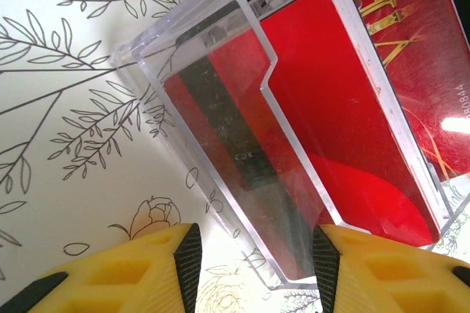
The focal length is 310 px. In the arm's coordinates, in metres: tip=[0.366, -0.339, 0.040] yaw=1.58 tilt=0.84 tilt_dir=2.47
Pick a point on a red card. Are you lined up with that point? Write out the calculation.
Red card: at (408, 8)
Spot straight below the gripper: (225, 228)
Gap right in the picture: about 0.033 m
Gap up in the picture: about 0.070 m
Picture right, in the arm's axes = (cos(yaw), sin(yaw)) = (cos(1.58), sin(1.58)) = (-0.009, 1.000)
Picture up, in the arm's axes = (-sin(yaw), cos(yaw)) = (-1.000, -0.009)
Move = gap right * picture right + gap up * picture up = 0.033 * (-0.009, 1.000) + 0.070 * (-1.000, -0.009) = (-0.070, 0.032) m
Target = tip + move = (0.366, -0.339) + (-0.070, 0.032) = (0.296, -0.307) m
Length of the move = sqrt((-0.070)^2 + 0.032^2) = 0.077 m
Lined up (within 0.02 m)? 0.077 >= 0.02, so no
